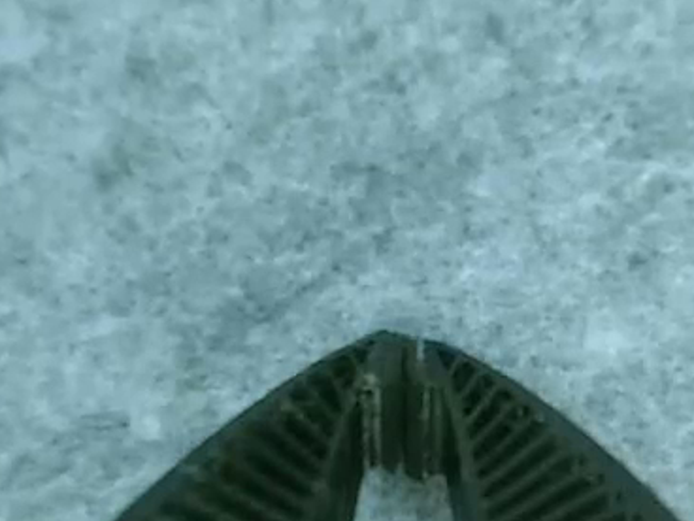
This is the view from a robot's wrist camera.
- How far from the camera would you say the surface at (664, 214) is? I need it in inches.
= 4.1
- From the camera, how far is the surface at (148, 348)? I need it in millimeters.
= 121
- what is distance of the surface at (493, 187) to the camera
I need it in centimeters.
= 10.6
